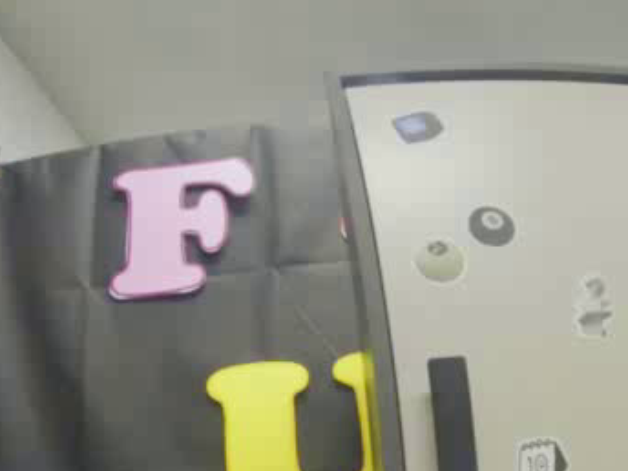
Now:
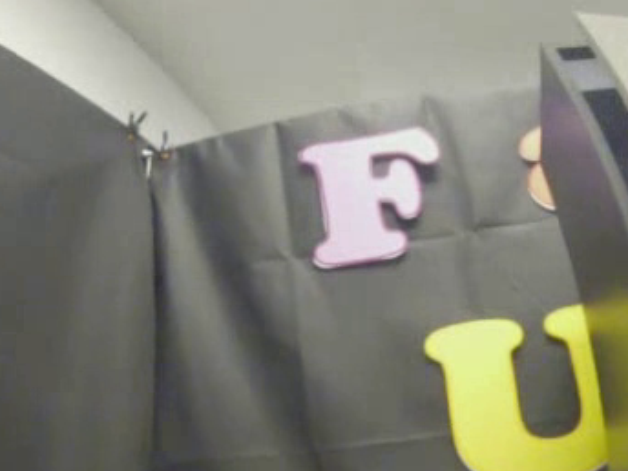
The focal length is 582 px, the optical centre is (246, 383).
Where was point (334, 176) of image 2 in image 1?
[145, 204]
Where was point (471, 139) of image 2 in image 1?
[292, 172]
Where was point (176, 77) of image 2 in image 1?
[45, 87]
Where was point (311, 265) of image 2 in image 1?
[106, 295]
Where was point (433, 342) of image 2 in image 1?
[215, 381]
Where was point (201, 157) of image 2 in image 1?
[23, 178]
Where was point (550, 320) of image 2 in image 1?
[339, 365]
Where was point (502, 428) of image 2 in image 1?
out of view
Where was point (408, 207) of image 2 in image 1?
[211, 240]
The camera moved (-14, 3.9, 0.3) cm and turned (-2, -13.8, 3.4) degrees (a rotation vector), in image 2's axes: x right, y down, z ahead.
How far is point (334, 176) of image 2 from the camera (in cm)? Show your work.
Match in image 1: (145, 204)
Lens distortion: too large to triangulate
Depth ≈ 114.3 cm
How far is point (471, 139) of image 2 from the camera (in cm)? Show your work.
Match in image 1: (292, 172)
Lens distortion: too large to triangulate
Depth ≈ 106.4 cm
